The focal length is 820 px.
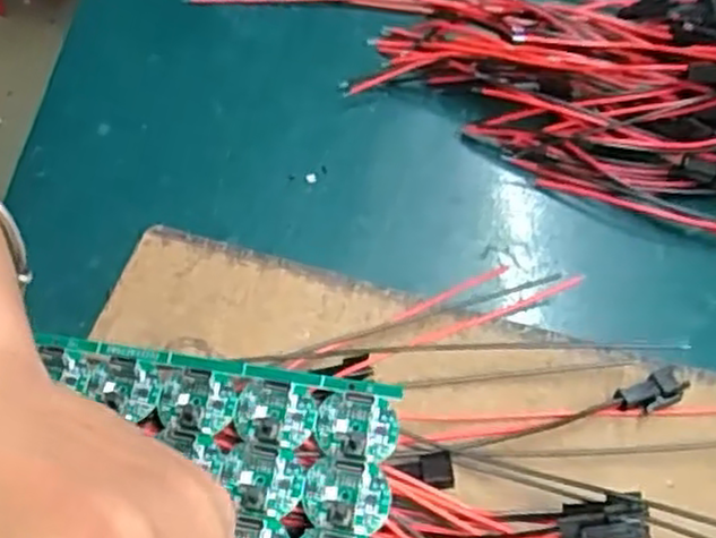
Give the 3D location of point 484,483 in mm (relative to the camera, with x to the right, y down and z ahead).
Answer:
(33, 58, 232)

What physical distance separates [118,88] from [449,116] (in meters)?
0.123

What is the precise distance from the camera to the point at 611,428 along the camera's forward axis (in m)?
0.243

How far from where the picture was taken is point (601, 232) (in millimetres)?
283

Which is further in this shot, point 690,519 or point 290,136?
point 290,136

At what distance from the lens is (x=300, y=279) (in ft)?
0.862

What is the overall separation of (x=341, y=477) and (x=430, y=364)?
0.049m

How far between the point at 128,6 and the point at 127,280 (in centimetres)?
13.3

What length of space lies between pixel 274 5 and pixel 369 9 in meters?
0.038

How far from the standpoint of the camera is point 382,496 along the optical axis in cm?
21.0

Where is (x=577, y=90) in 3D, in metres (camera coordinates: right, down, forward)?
(0.071, -0.060, 0.292)

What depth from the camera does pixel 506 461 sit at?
0.233 m

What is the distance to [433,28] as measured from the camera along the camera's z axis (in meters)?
0.320

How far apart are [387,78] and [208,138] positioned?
6.9 cm

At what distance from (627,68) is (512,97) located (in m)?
0.036

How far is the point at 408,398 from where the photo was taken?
0.241 meters

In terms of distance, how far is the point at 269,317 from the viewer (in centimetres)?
25.5

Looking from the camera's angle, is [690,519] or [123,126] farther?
[123,126]

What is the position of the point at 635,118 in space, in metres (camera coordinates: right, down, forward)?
(0.088, -0.050, 0.289)

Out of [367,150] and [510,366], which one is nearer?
[510,366]

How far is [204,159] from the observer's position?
0.957 ft
